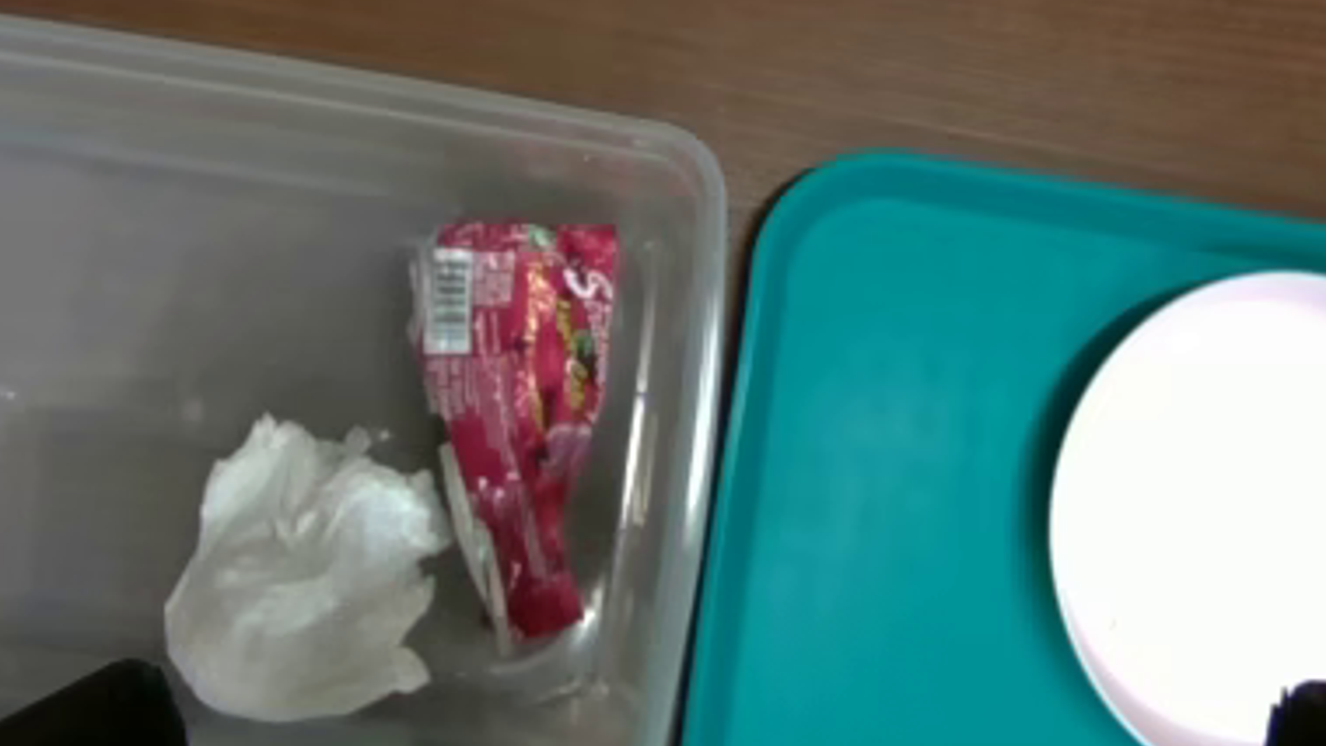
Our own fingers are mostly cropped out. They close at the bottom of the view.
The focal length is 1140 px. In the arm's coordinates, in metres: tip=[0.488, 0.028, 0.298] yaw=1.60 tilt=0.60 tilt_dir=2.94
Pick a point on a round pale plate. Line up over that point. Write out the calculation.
Round pale plate: at (1289, 485)
Where the gripper would land: (590, 533)
Error right in the image ≈ 0.260 m
Error up in the image ≈ 0.016 m
Image right, in the arm's axes = (cos(yaw), sin(yaw)) = (cos(1.60), sin(1.60)) = (-0.029, 1.000)
Image up, in the arm's axes = (-sin(yaw), cos(yaw)) = (-1.000, -0.029)
Move = error right * image right + error up * image up = 0.260 * (-0.029, 1.000) + 0.016 * (-1.000, -0.029) = (-0.024, 0.260) m
Goal = tip + move = (0.488, 0.028) + (-0.024, 0.260) = (0.464, 0.288) m
Length of the move = sqrt((-0.024)^2 + 0.260^2) = 0.261 m
Lined up to begin with (within 0.02 m)? 0.261 >= 0.02, so no
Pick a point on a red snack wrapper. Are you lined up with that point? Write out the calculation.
Red snack wrapper: at (519, 281)
Where the gripper would land: (590, 533)
Error right in the image ≈ -0.026 m
Error up in the image ≈ 0.082 m
Image right, in the arm's axes = (cos(yaw), sin(yaw)) = (cos(1.60), sin(1.60)) = (-0.029, 1.000)
Image up, in the arm's axes = (-sin(yaw), cos(yaw)) = (-1.000, -0.029)
Move = error right * image right + error up * image up = -0.026 * (-0.029, 1.000) + 0.082 * (-1.000, -0.029) = (-0.081, -0.028) m
Goal = tip + move = (0.488, 0.028) + (-0.081, -0.028) = (0.407, 0.000) m
Length of the move = sqrt((-0.081)^2 + (-0.028)^2) = 0.086 m
Lined up (within 0.02 m)? 0.086 >= 0.02, so no
